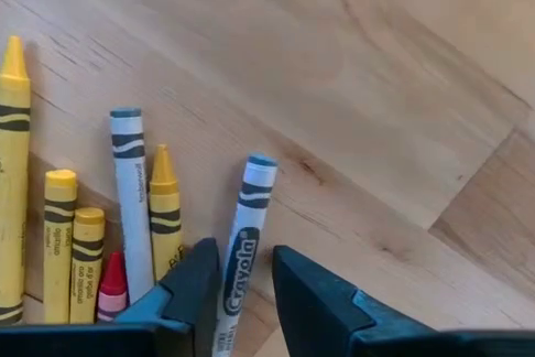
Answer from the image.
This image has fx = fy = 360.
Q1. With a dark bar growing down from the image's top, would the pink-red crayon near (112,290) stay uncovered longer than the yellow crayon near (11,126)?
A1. Yes

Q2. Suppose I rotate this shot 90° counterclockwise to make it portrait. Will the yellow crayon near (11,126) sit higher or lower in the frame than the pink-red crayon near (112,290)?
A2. Lower

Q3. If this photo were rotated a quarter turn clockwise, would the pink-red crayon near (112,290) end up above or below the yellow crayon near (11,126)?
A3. Below

